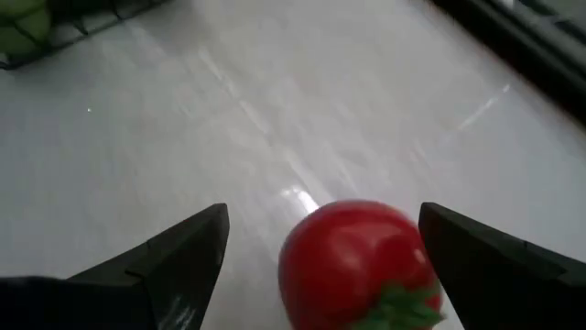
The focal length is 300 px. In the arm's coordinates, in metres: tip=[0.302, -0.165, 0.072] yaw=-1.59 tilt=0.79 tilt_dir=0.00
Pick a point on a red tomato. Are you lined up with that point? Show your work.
Red tomato: pixel (352, 261)
Spot straight below the gripper: (322, 231)
Offset right in the image ≈ 0.011 m
Offset up in the image ≈ -0.014 m
Image right, in the arm's axes = (cos(yaw), sin(yaw)) = (cos(-1.59), sin(-1.59)) = (-0.019, -1.000)
Image up, in the arm's axes = (-sin(yaw), cos(yaw)) = (1.000, -0.019)
Move = offset right * image right + offset up * image up = 0.011 * (-0.019, -1.000) + (-0.014) * (1.000, -0.019) = (-0.014, -0.011) m
New position = tip + move = (0.302, -0.165) + (-0.014, -0.011) = (0.288, -0.176) m
Length of the move = sqrt((-0.014)^2 + (-0.011)^2) = 0.018 m
Lined up (within 0.02 m)? 0.018 < 0.02, so yes
